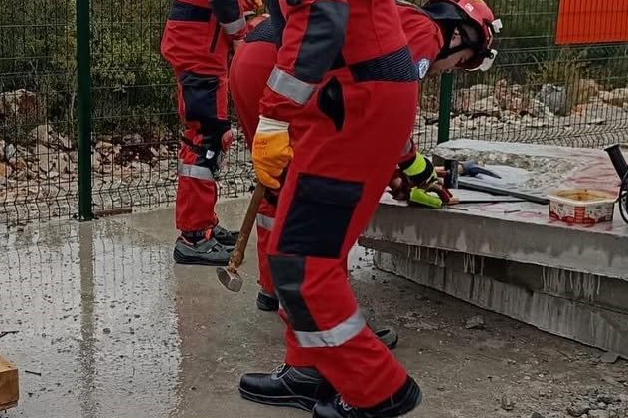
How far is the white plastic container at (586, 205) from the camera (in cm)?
408.2
